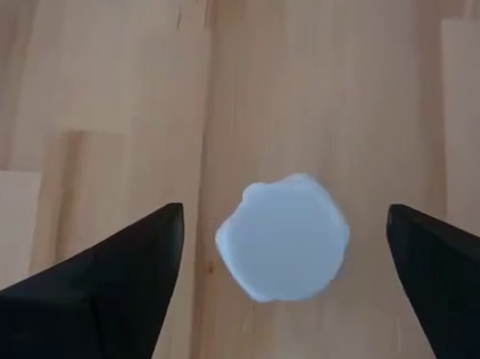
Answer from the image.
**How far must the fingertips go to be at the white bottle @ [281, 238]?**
approximately 0.016m

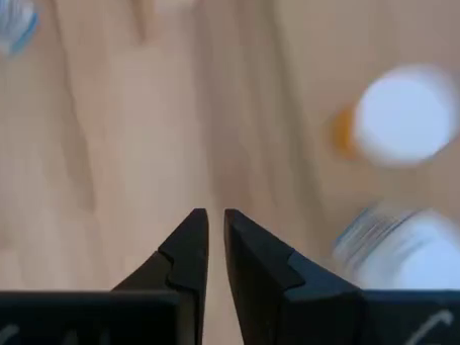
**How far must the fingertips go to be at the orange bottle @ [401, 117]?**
approximately 0.117m

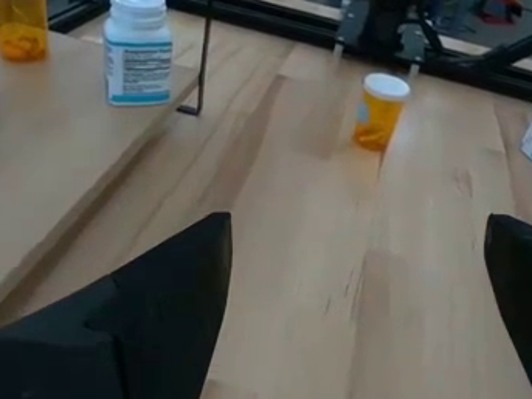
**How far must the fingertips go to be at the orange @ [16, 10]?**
approximately 0.412m

